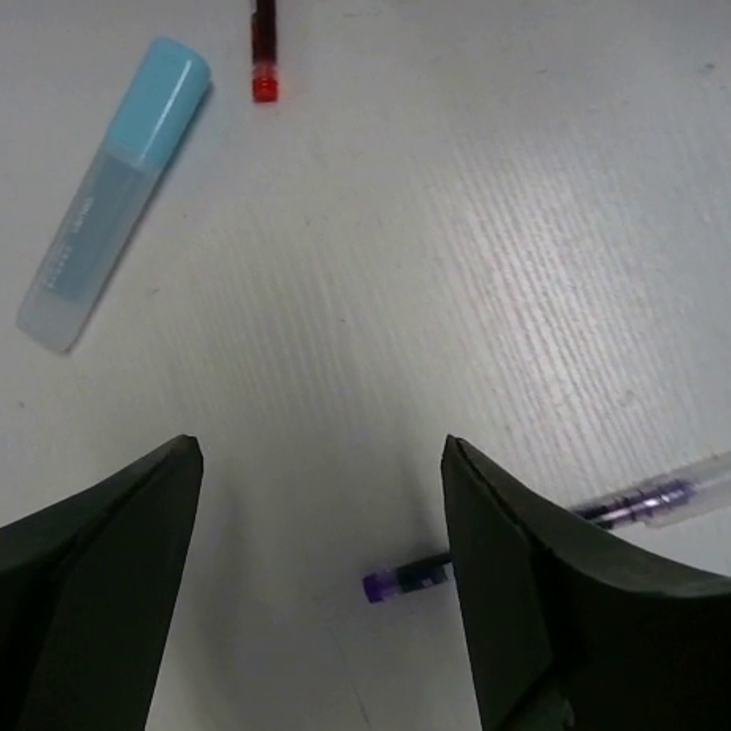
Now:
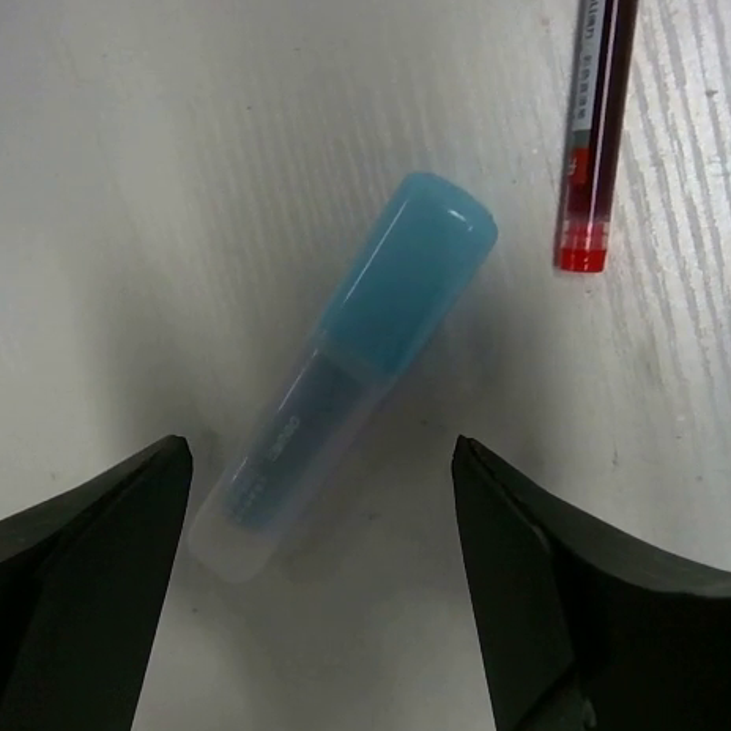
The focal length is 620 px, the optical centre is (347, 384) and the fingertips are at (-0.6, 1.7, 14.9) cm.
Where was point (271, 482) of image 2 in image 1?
[76, 250]
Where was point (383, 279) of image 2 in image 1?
[142, 99]
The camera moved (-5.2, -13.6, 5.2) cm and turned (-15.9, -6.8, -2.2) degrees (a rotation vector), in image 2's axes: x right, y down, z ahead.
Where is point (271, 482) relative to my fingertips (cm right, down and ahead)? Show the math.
In image 1: (76, 250)
Lens distortion: small
Without the rotation = (76, 250) rotated by (15.9, 6.8, 2.2) degrees = (145, 54)
Disparity in y = 54 - 482 = -428 px
Pixels from centre = 54 - 384 = -330 px
Depth = (focal length * move down - pixels from centre * move ahead) / disparity = (620 * (-13.6) - (-330) * 5.2) / (-428) = (-8432 - (-1716)) / (-428) = -6716 / (-428) = 15.7 cm
Right of the camera = (x - centre x) * depth / focal length = (271 - 347) * 15.7 / 620 = -1.9 cm
Down from the camera = (y - centre y) * depth / focal length = (482 - 384) * 15.7 / 620 = 2.5 cm
Offset = (right, down, depth) - fingertips = (-1.9, 2.5, 15.7) - (-0.6, 1.7, 14.9) = (-1.3, 0.8, 0.8) cm
Would the fingertips close on that exact spot? maybe
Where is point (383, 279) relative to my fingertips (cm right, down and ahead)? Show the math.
In image 1: (142, 99)
Lens distortion: small
Without the rotation = (142, 99) rotated by (15.9, 6.8, 2.2) degrees = (206, -140)
Disparity in y = -140 - 279 = -419 px
Pixels from centre = -140 - 384 = -524 px
Depth = (focal length * move down - pixels from centre * move ahead) / disparity = (620 * (-13.6) - (-524) * 5.2) / (-419) = (-8432 - (-2724.8)) / (-419) = -5707.2 / (-419) = 13.6 cm
Right of the camera = (x - centre x) * depth / focal length = (383 - 347) * 13.6 / 620 = 0.8 cm
Down from the camera = (y - centre y) * depth / focal length = (279 - 384) * 13.6 / 620 = -2.3 cm
Offset = (right, down, depth) - fingertips = (0.8, -2.3, 13.6) - (-0.6, 1.7, 14.9) = (1.4, -4.0, -1.3) cm
Would the fingertips close on that exact spot? no
